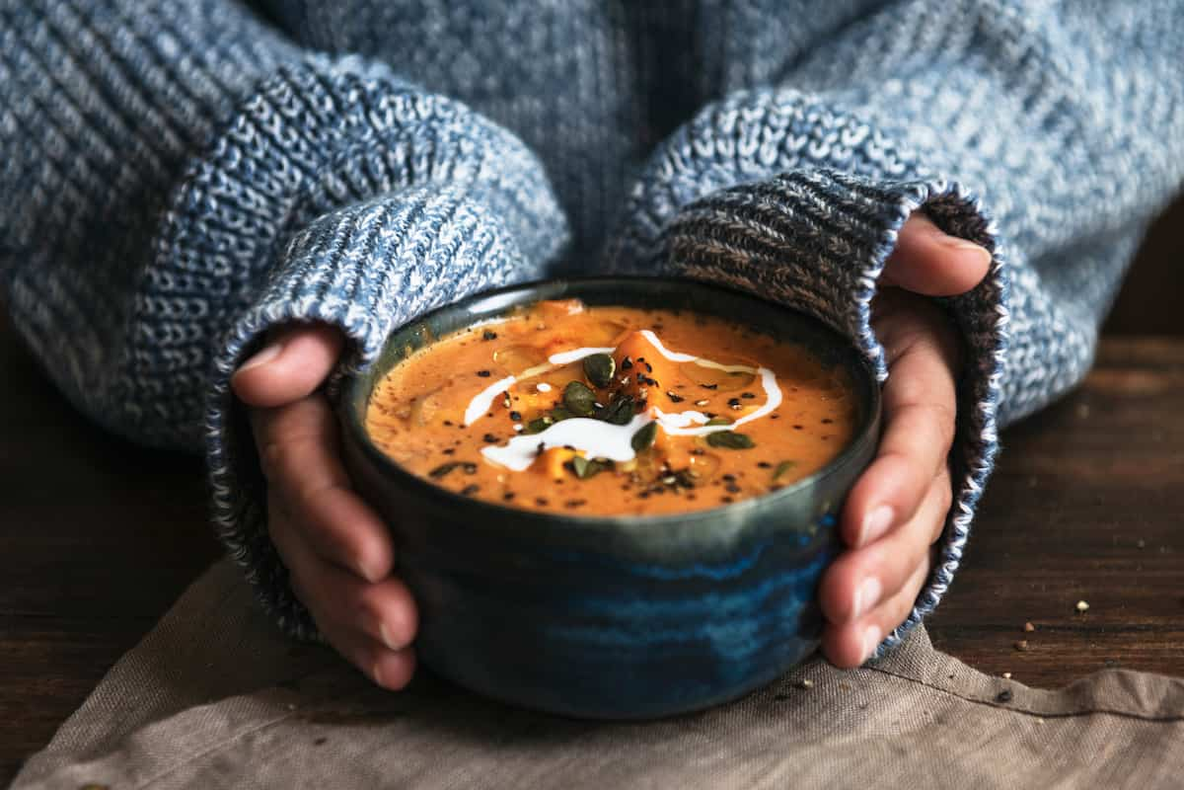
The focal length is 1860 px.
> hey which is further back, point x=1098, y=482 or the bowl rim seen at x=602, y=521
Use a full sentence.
In terms of distance to the camera, between point x=1098, y=482 and the bowl rim seen at x=602, y=521 the larger belongs to point x=1098, y=482.
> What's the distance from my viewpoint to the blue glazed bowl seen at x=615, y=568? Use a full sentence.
The picture puts the blue glazed bowl seen at x=615, y=568 at a depth of 46.2 cm.
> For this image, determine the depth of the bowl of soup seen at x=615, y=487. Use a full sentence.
The distance between the lens and the bowl of soup seen at x=615, y=487 is 49.1 cm.
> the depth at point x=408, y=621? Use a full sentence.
In this image, the depth of point x=408, y=621 is roughly 49.5 cm.
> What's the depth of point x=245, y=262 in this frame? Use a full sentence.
The z-distance from the camera to point x=245, y=262 is 65.1 cm.
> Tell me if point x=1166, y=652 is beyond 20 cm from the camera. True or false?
true
